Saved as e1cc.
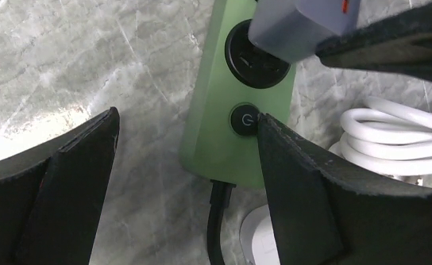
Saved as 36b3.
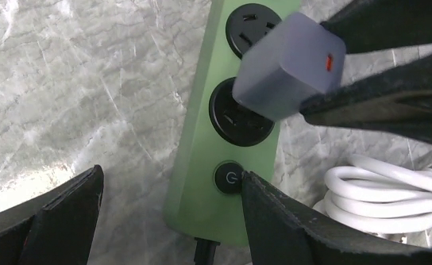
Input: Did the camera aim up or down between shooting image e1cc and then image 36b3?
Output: Up.
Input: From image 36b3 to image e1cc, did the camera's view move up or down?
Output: Down.
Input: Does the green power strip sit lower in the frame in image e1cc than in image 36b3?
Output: No.
